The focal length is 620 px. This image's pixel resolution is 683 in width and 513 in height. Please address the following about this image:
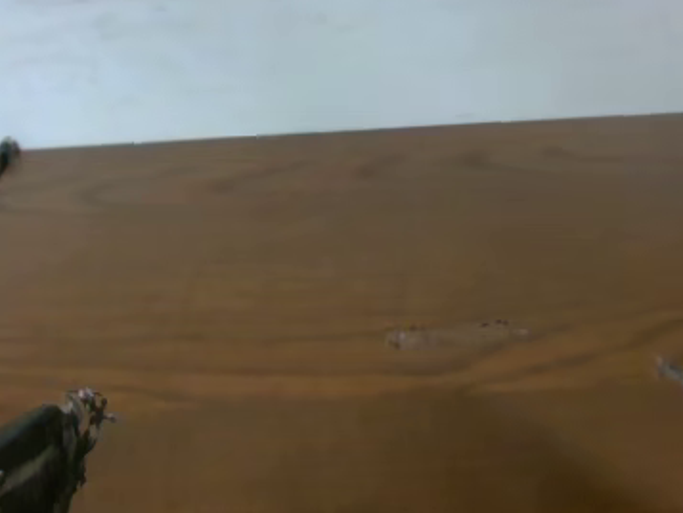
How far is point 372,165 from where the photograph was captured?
0.541 meters

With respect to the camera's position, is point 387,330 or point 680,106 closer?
point 387,330

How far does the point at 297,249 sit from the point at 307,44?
0.736ft

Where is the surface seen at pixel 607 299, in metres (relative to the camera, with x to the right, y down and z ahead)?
(0.162, 0.026, 0.369)

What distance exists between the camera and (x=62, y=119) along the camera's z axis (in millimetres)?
614

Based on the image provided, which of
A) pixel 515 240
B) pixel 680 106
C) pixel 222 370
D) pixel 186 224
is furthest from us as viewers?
pixel 680 106

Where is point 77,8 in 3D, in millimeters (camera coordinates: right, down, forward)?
(-234, -221, 554)

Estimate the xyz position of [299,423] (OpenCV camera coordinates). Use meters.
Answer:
(-0.020, 0.083, 0.313)

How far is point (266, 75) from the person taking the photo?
582 mm

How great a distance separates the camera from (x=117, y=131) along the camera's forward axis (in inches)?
24.36

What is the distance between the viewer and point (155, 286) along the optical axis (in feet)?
1.379

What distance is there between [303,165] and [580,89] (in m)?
0.276

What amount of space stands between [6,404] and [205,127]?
343 millimetres

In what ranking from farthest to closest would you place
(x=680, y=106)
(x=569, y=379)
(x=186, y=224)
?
(x=680, y=106) > (x=186, y=224) > (x=569, y=379)

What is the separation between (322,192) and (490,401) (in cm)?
24.9

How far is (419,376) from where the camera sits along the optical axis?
33.3cm

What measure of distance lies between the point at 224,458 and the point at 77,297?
7.09 inches

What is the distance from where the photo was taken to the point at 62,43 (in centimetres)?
57.2

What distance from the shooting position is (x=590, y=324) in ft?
1.158

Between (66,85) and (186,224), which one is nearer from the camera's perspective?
(186,224)

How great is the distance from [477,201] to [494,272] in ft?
0.305

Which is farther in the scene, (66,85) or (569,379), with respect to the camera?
(66,85)

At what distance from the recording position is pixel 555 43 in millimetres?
555
